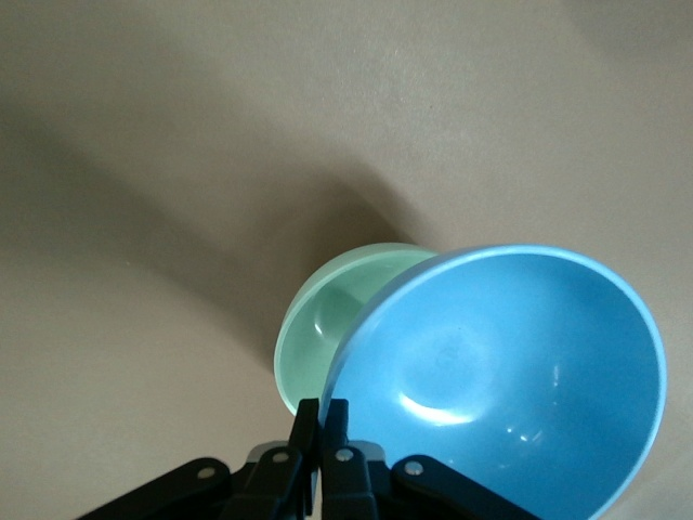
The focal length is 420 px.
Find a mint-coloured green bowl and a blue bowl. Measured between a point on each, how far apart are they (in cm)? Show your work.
Mint-coloured green bowl: pixel (330, 298), depth ≈ 27.6 cm
Blue bowl: pixel (509, 363), depth ≈ 19.8 cm
Offset in the image plane ≈ 9.2 cm
Depth offset = 27.6 - 19.8 = 7.8 cm
Straight-line distance = √(offset in the image plane² + depth offset²) = √(9.2² + 7.8²) = 12.1 cm
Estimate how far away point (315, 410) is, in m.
0.151
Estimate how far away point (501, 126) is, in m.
0.256
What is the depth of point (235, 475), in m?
0.117
